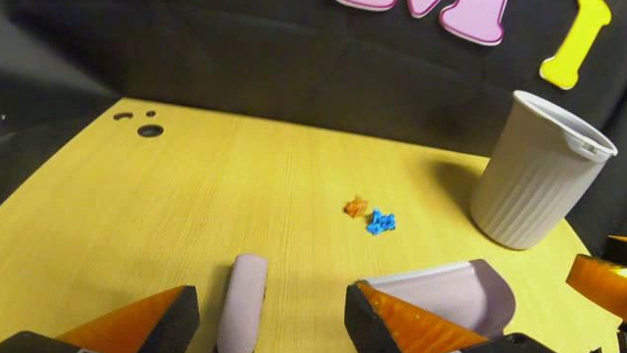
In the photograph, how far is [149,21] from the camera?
476 millimetres

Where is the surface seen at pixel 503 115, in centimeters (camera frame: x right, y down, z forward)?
(46.9, -15.4, 65.2)

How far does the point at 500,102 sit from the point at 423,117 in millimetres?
200

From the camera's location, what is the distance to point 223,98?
0.65m

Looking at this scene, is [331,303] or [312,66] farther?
[312,66]

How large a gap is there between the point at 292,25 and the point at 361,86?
205 mm

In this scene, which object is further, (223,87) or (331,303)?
(223,87)

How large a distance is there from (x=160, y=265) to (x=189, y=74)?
1.480ft

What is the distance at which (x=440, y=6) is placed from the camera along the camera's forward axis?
1.496 ft

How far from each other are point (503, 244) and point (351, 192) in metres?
0.33

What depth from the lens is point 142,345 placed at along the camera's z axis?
8.5cm

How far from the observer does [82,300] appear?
28.2cm

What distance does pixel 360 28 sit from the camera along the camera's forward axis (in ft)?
1.68

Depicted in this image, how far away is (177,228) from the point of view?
1.400 ft

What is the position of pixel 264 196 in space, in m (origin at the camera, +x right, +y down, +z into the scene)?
(-0.084, 0.040, 0.532)

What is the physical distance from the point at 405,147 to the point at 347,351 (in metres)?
0.60

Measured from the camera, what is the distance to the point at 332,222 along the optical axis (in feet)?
1.70

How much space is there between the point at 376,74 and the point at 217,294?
1.729ft

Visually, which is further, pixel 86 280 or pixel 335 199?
pixel 335 199

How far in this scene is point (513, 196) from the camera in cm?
45.7

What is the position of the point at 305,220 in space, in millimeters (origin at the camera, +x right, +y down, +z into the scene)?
(-12, 81, 506)
